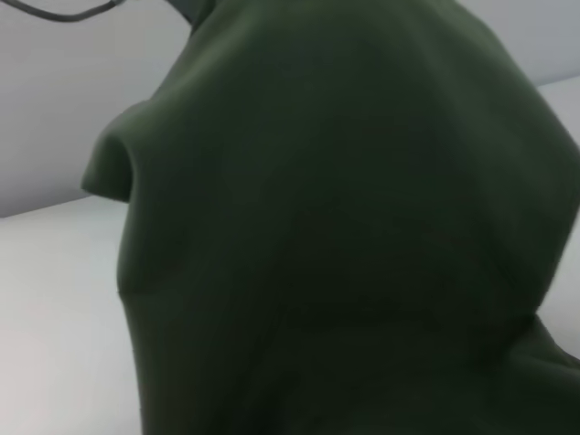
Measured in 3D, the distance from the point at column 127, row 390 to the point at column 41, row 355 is 86 millimetres.
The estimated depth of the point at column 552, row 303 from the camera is 359 millimetres.
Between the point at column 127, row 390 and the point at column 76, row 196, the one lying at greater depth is the point at column 76, row 196.
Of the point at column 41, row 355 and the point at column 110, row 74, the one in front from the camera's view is the point at column 41, row 355.
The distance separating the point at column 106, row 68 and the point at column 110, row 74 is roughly 7 millimetres.
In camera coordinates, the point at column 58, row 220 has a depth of 604 millimetres.
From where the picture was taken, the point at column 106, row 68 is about 651 millimetres away.
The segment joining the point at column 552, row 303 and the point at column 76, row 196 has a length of 539 millimetres.
